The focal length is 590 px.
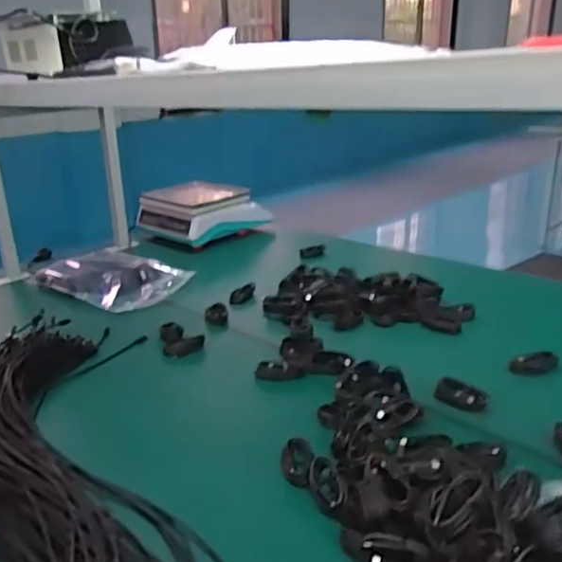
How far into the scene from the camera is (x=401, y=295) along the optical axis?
1.138m

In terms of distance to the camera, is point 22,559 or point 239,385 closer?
point 22,559

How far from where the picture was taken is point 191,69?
92.8 centimetres

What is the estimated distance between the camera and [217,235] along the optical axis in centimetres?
158.4

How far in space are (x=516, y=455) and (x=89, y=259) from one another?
106.7 centimetres

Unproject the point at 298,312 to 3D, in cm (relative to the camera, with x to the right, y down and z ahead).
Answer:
(3.1, 6.1, 112.4)

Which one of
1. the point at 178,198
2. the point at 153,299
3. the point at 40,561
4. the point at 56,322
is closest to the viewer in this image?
the point at 40,561

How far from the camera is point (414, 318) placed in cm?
110.5

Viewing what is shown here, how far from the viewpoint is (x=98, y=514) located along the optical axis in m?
0.553

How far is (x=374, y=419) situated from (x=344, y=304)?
0.336 meters

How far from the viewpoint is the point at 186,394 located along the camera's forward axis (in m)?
0.886

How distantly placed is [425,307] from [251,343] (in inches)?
13.05

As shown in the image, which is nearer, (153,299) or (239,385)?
(239,385)

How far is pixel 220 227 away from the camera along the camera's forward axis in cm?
156.9

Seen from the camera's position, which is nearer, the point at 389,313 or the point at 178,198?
the point at 389,313

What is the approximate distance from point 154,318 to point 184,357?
171mm

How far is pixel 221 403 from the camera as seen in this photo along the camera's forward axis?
871mm

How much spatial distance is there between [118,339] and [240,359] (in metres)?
0.236

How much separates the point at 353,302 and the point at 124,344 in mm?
427

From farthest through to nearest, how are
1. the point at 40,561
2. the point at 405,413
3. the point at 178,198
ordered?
1. the point at 178,198
2. the point at 405,413
3. the point at 40,561

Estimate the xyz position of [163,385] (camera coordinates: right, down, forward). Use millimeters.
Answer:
(-186, 166, 908)

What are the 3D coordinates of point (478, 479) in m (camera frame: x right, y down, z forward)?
(0.192, 0.196, 0.592)

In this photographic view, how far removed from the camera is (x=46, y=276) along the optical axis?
1.277m
